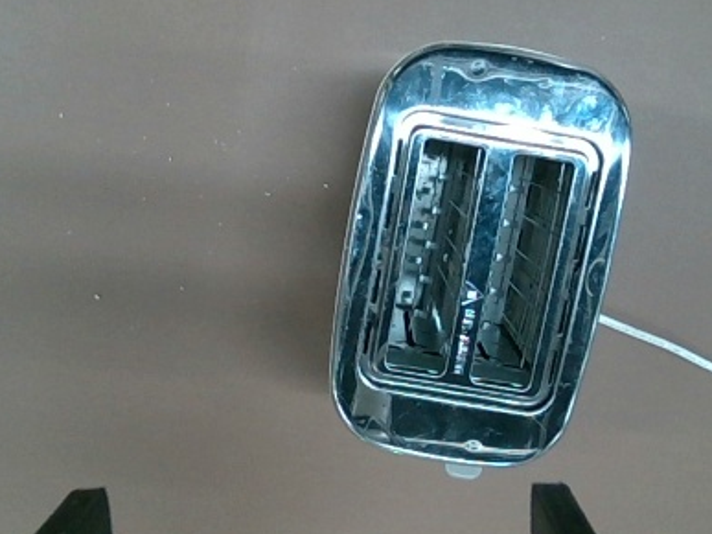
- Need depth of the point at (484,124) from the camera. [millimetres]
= 398
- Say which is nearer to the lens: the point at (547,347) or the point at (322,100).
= point at (547,347)
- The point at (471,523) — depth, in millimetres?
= 643
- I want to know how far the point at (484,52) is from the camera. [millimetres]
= 400
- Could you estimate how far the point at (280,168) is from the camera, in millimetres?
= 590
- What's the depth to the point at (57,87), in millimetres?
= 584
